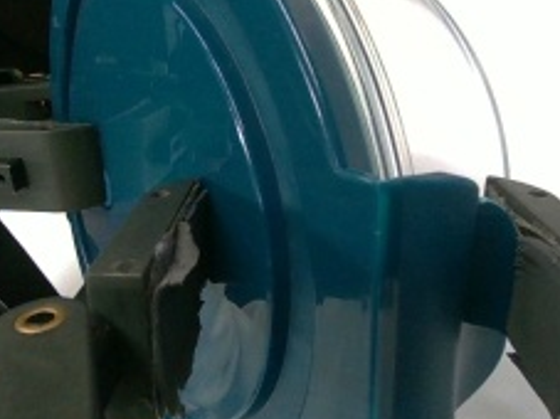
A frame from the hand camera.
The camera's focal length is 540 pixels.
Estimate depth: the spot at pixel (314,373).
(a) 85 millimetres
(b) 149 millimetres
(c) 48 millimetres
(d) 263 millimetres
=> (a) 85 millimetres
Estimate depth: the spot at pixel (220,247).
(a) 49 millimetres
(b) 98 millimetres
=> (b) 98 millimetres
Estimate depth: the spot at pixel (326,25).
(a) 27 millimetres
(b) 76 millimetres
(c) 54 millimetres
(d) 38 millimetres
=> (b) 76 millimetres
